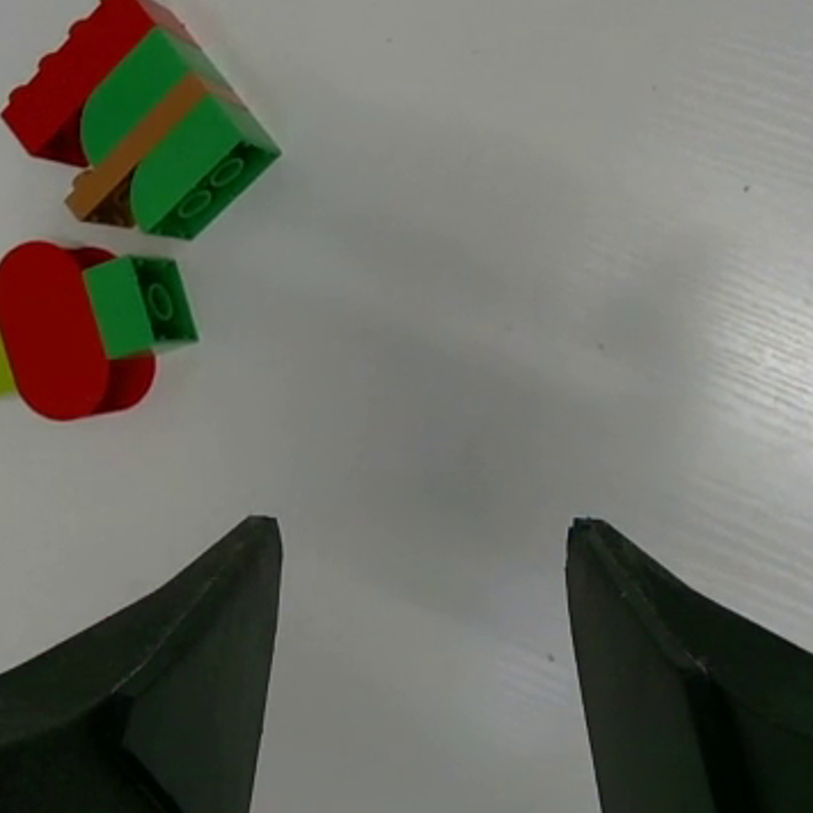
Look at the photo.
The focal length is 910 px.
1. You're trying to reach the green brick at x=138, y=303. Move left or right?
Left.
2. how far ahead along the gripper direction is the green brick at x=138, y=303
Roughly 14 centimeters.
